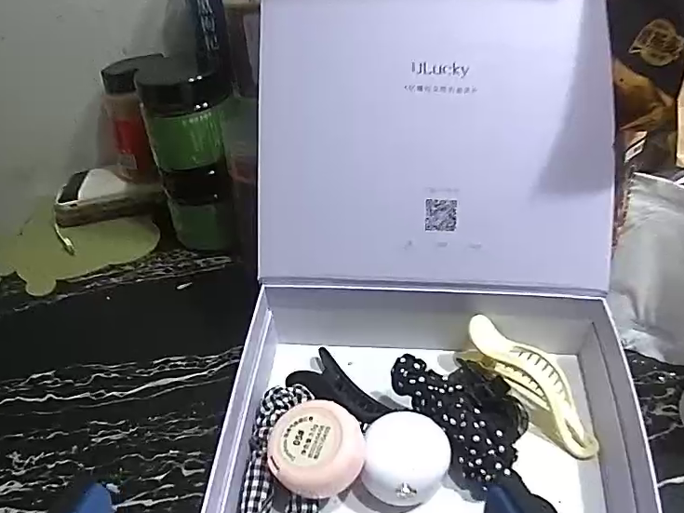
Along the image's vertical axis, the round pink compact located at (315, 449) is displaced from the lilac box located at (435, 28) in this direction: down.
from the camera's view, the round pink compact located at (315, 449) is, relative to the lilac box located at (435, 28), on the left.
